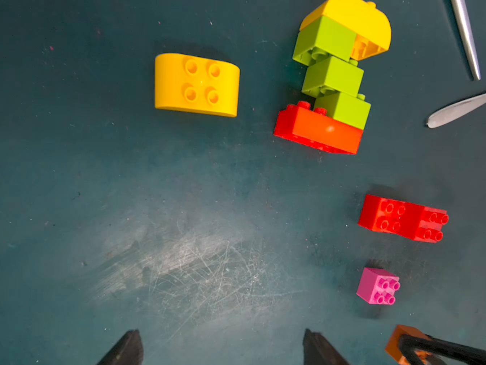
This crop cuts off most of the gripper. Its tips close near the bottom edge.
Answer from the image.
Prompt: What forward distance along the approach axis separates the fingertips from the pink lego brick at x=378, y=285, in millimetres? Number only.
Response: 138

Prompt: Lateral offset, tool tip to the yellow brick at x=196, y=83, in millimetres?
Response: left 20

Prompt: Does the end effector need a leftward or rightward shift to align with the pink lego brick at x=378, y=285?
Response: right

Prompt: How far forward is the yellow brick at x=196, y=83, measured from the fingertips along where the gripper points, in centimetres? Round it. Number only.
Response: 12

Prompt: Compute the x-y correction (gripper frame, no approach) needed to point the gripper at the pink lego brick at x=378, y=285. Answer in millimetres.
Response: right 168 and down 100

